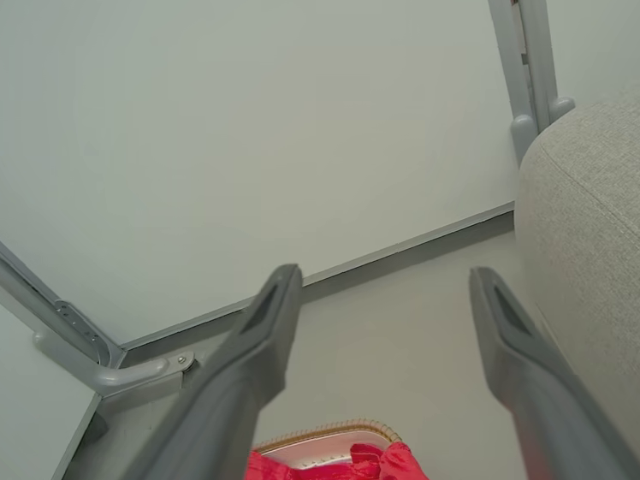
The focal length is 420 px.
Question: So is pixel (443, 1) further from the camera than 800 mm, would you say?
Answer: nope

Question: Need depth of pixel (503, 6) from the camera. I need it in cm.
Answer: roughly 59.1 cm

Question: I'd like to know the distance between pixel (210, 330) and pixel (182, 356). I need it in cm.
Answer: roughly 15.0 cm

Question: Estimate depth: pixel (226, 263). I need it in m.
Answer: roughly 0.857 m

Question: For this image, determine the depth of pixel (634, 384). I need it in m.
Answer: roughly 0.261 m

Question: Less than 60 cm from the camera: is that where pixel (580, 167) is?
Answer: yep

